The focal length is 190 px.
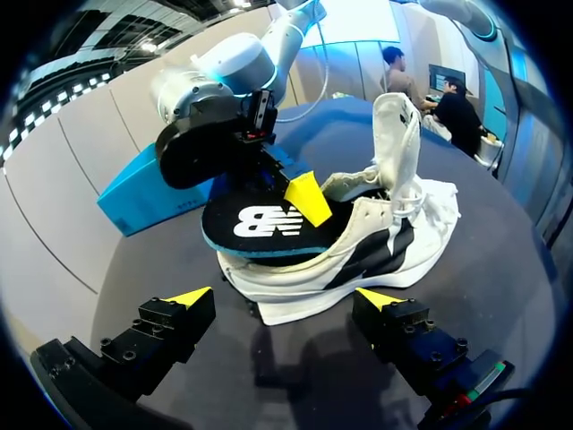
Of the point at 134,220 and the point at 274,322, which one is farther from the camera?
the point at 134,220

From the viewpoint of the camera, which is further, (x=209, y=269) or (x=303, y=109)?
(x=303, y=109)

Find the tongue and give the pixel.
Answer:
(398, 133)

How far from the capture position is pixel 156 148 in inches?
5.28

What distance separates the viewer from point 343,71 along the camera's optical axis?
152.1 cm

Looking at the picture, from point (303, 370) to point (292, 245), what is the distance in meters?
0.130

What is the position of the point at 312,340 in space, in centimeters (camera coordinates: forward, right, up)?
(15.9, 2.7, -12.0)

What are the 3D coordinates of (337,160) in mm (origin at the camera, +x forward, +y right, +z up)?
(372, 109, 122)

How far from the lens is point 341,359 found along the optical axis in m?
0.138

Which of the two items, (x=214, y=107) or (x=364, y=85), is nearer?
(x=214, y=107)

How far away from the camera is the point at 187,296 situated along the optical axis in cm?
8.5

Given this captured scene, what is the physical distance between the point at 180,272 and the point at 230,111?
0.805 ft

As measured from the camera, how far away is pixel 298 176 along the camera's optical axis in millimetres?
140

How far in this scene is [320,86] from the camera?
1.717m

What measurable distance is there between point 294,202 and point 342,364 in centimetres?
15.7

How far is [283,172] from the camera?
0.466 feet

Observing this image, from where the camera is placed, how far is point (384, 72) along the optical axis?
120.3cm

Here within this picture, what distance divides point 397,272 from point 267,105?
0.199 meters
